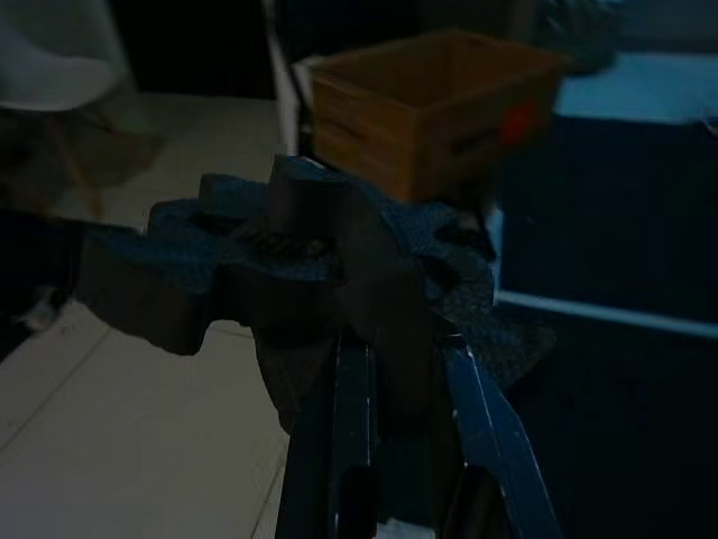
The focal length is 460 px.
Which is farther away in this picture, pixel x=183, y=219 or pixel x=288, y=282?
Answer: Pixel x=183, y=219
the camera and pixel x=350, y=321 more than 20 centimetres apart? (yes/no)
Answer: No
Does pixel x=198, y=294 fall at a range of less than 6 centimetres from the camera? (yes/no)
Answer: No
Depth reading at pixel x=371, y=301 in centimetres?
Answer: 9.0 centimetres
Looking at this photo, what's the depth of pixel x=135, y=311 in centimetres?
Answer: 9.6 centimetres
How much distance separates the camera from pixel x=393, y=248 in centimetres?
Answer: 9.7 centimetres
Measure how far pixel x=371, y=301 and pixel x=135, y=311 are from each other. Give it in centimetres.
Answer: 5.0 centimetres
